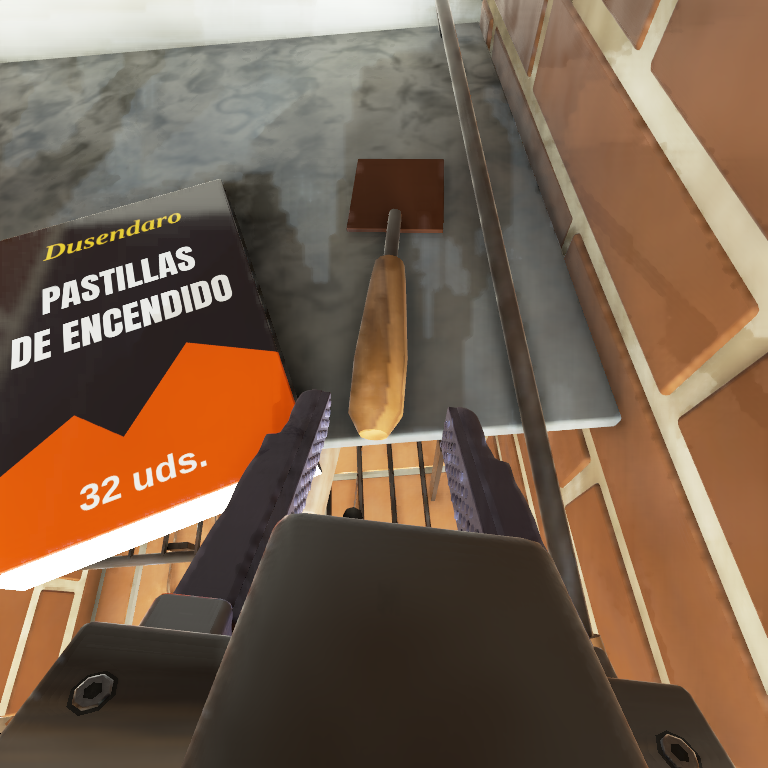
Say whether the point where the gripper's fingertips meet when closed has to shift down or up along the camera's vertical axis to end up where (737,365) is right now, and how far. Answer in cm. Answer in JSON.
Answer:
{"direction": "up", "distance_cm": 1.9}

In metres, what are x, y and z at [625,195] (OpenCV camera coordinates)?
(0.105, -0.082, 0.189)

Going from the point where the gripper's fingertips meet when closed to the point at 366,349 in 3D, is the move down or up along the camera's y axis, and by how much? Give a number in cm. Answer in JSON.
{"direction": "up", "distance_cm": 2.9}

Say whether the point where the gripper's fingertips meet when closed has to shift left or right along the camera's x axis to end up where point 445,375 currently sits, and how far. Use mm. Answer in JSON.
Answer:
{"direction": "right", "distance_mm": 30}

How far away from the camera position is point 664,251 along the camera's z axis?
0.167 m

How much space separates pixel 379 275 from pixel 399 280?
11 millimetres

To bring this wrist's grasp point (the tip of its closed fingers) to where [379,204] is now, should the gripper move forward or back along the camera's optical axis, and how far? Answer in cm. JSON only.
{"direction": "forward", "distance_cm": 11.2}

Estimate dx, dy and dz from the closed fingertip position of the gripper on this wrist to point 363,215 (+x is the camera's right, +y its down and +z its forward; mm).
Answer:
(-14, -120, 108)

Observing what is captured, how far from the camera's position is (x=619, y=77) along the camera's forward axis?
7.52 inches

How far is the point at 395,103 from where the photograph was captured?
0.341m

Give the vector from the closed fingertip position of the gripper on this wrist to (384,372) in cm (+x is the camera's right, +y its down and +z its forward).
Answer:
(-0.1, -1.8, 2.6)

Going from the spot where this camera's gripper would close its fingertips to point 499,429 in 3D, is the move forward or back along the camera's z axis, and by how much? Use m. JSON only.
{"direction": "forward", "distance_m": 0.038}

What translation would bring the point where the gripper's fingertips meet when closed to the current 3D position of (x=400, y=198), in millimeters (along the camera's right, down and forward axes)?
(10, -133, 114)

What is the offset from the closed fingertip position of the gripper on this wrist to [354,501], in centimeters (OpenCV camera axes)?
(-4.2, 14.8, 43.3)

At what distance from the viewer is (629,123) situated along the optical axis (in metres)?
0.183

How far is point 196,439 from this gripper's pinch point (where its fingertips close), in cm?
8.0

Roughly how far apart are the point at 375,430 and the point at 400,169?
0.198 m

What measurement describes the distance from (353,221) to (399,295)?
0.271 ft

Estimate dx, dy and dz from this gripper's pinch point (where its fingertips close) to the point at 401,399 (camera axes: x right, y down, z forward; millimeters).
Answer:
(7, -6, 28)

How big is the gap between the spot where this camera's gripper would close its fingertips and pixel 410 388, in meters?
0.052
